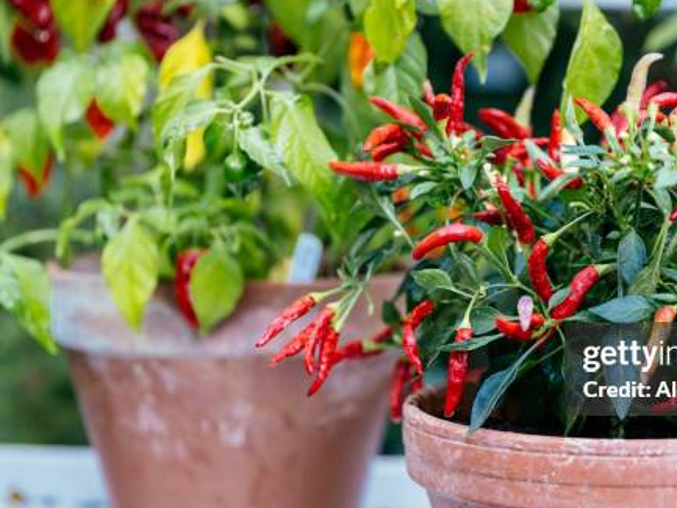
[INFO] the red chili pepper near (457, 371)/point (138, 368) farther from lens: point (138, 368)
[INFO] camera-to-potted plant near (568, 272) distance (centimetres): 85.9
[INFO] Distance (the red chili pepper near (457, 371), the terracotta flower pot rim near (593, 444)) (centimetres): 7.1
